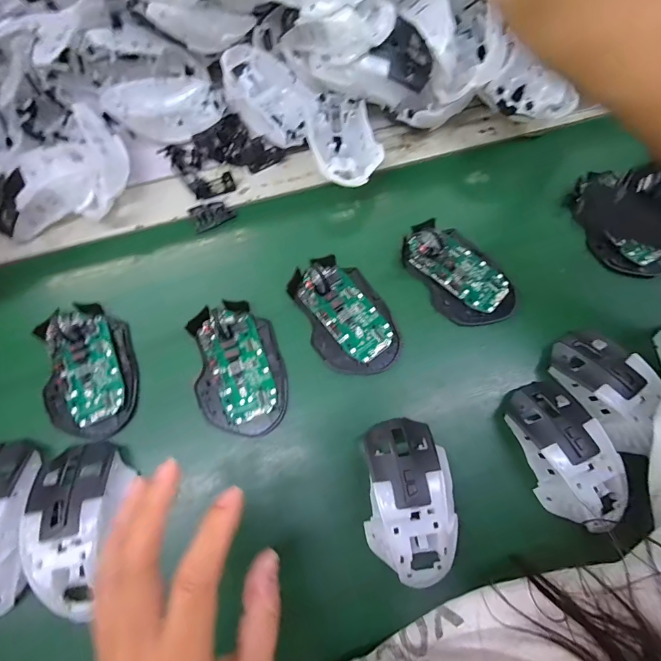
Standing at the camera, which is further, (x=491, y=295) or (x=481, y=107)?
(x=481, y=107)

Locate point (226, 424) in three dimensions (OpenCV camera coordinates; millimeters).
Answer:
(-85, 76, 302)

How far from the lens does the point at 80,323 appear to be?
1.028ft

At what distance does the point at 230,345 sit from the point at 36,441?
16.5 cm

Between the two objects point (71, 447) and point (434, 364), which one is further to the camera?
point (434, 364)

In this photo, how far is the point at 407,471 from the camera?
26.7 cm

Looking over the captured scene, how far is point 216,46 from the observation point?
357mm

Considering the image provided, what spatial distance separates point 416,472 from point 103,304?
0.296m

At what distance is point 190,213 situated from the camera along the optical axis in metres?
0.361

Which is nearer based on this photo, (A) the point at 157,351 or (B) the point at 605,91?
(B) the point at 605,91

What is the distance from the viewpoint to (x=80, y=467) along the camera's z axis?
0.903ft

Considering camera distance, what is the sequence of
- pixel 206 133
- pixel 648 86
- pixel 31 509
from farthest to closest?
pixel 206 133 → pixel 31 509 → pixel 648 86

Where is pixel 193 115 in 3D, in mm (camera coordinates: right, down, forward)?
(-137, -216, 373)

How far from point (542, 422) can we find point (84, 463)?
1.138 feet

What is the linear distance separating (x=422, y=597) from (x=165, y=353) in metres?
0.308

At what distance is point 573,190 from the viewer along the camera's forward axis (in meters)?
0.381

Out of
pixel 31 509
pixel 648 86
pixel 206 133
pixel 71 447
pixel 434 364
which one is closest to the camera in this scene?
pixel 648 86

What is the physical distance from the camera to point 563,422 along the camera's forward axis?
28.1 centimetres

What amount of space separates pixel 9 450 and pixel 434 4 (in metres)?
0.509

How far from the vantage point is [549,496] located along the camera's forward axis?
0.954 feet

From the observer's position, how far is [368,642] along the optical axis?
0.296 metres

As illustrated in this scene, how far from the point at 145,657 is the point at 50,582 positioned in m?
0.152

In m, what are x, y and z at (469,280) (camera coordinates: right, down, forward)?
(0.128, -0.046, 0.341)
